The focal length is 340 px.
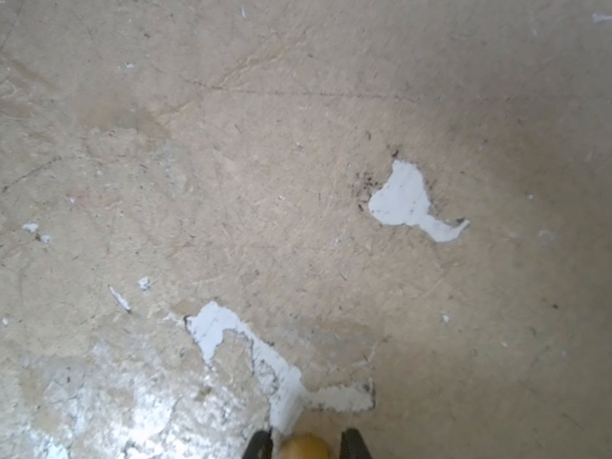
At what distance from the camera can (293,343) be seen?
10.7 centimetres

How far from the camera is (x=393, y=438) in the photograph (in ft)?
0.33

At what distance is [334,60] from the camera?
124mm

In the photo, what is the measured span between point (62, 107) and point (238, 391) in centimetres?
11.4

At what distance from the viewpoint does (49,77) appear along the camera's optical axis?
5.12 inches

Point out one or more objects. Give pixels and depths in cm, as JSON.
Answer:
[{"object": "table", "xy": [292, 160], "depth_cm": 11.9}]

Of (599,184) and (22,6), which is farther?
(22,6)

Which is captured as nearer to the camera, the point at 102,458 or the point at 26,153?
the point at 102,458

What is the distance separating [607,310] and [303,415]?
3.83 inches

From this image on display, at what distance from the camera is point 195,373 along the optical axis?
0.11m

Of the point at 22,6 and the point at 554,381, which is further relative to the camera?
the point at 22,6

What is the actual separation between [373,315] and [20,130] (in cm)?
14.0

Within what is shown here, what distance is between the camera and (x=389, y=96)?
0.12 meters

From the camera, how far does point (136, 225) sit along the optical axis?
117 mm

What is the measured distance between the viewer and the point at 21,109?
0.13 metres

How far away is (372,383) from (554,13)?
0.13 metres

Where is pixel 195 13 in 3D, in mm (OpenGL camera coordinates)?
(-40, 73, -131)

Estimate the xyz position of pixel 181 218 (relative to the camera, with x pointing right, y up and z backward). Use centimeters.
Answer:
(-4.2, 0.3, -11.7)
